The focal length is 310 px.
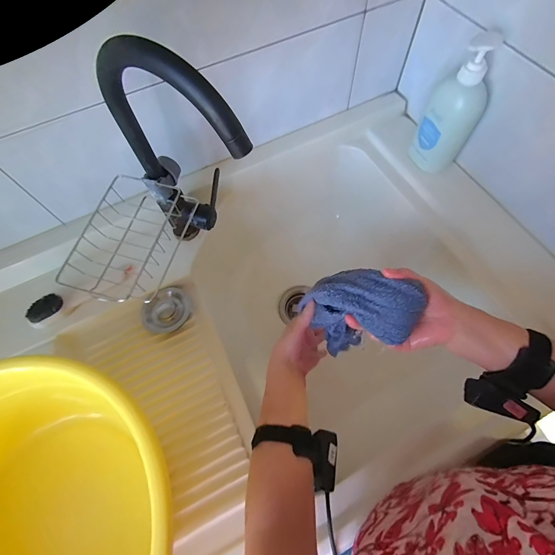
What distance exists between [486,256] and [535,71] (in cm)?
27.5

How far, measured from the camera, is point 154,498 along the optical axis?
0.944 ft

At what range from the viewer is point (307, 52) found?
52.7cm

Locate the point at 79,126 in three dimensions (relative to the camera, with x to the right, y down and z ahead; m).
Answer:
(-0.282, -0.216, 0.441)

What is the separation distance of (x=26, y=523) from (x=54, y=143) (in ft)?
1.81

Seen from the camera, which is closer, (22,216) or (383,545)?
(383,545)

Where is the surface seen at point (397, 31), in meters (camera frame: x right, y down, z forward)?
(0.218, -0.449, 0.563)

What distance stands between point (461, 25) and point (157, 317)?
69.0 centimetres

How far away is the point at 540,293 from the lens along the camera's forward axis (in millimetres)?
501

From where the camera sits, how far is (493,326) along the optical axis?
34.9 centimetres

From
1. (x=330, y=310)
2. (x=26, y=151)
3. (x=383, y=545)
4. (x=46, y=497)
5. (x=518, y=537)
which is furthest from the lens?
(x=46, y=497)

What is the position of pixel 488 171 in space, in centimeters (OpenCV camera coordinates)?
(38.2, -19.3, 56.0)

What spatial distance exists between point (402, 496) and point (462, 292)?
0.36 m

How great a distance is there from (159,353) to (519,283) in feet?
2.05

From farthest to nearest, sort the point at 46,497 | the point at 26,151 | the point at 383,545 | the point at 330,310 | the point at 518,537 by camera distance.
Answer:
the point at 46,497
the point at 26,151
the point at 330,310
the point at 383,545
the point at 518,537

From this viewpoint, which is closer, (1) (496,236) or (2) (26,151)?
(2) (26,151)

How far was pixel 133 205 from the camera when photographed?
1.559ft

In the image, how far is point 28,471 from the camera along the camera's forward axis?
0.47 m

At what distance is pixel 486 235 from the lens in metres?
0.56

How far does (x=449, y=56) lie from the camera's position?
0.54m

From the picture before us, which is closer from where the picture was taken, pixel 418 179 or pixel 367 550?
pixel 367 550

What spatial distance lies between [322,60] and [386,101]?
0.683ft

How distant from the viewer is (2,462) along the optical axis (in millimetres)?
447
